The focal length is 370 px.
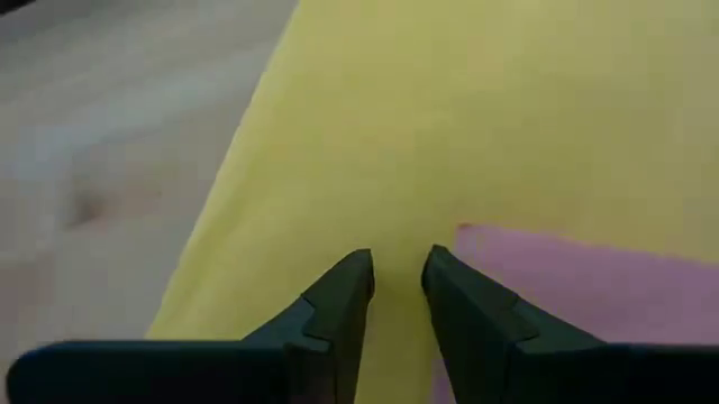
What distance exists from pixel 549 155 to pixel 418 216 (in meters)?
0.045

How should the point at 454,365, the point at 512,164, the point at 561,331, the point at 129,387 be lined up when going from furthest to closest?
the point at 512,164 > the point at 454,365 > the point at 561,331 > the point at 129,387

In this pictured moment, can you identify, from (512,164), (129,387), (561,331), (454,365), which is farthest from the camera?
(512,164)

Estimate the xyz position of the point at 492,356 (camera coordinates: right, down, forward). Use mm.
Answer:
(23, 27, 64)

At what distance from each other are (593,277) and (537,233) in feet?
0.064

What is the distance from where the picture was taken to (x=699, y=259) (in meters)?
0.104

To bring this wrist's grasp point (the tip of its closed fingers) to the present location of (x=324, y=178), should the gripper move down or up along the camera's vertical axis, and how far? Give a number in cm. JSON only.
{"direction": "up", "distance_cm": 2.8}

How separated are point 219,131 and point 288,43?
1.59 inches

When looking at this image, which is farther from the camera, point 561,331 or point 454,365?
point 454,365

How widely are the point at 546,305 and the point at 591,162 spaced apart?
0.151 feet

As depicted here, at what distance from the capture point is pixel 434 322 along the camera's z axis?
0.098 meters

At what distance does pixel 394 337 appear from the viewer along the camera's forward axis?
0.106 meters

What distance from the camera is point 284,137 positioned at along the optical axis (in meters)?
0.124

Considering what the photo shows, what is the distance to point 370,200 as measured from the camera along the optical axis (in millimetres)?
116

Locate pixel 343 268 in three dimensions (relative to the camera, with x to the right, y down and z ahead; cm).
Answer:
(-0.5, 1.6, 9.1)

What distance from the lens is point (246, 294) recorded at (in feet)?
0.373

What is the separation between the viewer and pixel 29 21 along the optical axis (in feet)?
0.445

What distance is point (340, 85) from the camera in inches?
4.95

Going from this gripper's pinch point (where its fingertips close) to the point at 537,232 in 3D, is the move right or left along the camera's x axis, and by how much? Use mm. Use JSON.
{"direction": "right", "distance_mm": 42}

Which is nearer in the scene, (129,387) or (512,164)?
(129,387)

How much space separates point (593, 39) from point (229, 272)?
13.8 centimetres

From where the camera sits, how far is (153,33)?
0.424 ft

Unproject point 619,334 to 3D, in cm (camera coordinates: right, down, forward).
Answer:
(7.4, 3.8, 10.4)

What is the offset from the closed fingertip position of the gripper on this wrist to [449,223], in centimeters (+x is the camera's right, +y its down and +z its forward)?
(1.7, -1.3, 0.2)

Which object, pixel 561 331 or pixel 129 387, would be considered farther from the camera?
pixel 561 331

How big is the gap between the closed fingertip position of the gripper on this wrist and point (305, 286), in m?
0.029
